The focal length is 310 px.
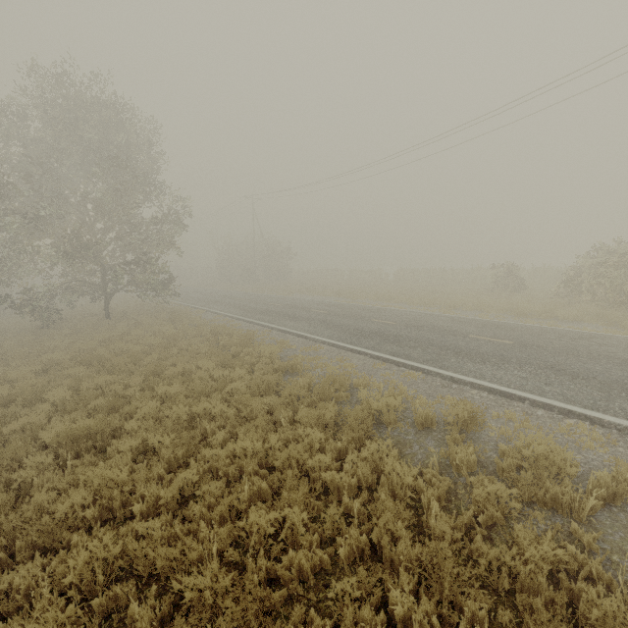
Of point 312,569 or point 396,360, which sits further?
point 396,360

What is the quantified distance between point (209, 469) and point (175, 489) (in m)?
0.90

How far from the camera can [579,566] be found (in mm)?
3719

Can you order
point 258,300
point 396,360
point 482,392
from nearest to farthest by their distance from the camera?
point 482,392
point 396,360
point 258,300

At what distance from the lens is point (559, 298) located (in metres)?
18.3

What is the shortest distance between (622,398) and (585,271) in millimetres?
14644

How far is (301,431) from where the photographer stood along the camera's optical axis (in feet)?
20.3

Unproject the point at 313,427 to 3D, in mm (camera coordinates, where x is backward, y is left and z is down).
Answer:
(-6645, 10, 2398)

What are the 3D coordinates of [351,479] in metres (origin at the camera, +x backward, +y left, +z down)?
(-5.09, -0.61, 2.68)

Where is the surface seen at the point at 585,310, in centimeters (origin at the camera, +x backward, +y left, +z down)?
(-1496, -1293, -16)

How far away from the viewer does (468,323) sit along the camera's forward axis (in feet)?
46.4

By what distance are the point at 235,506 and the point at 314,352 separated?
7725 millimetres

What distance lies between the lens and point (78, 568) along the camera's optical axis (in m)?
3.73

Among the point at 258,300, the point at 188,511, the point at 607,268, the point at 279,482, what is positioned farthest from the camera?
the point at 258,300

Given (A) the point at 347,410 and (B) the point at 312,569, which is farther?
(A) the point at 347,410

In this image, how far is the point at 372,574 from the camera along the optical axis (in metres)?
3.93

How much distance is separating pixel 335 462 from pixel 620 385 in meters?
7.21

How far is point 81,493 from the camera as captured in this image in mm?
4961

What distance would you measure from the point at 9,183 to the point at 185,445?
16020mm

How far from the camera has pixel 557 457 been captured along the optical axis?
471cm

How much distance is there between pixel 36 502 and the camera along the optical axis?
4.99 m

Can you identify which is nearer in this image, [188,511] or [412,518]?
[412,518]

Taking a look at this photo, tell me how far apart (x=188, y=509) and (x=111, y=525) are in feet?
3.69
